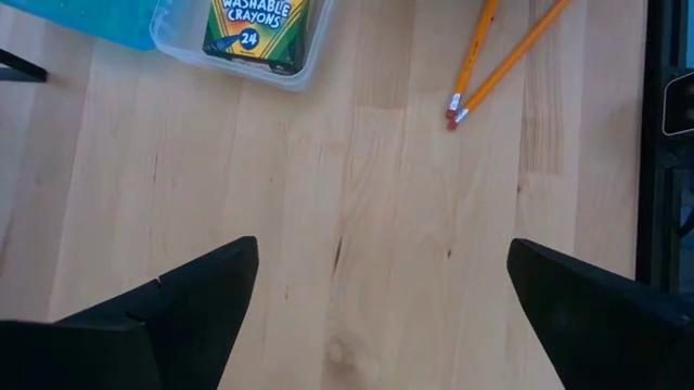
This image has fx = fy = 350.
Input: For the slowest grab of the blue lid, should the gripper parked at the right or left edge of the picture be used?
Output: Right
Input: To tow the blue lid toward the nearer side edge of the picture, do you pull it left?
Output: Yes
